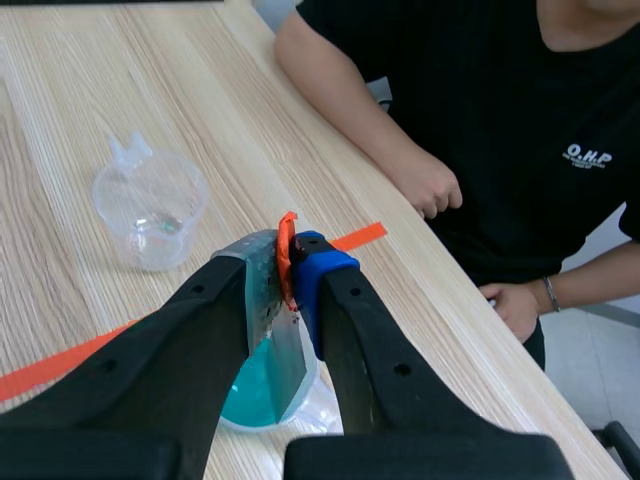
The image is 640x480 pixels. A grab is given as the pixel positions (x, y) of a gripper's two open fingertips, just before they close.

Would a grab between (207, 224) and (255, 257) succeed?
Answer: No

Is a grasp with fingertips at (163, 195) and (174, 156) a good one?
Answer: Yes

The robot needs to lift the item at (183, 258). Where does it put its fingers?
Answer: [[172, 213], [228, 218]]

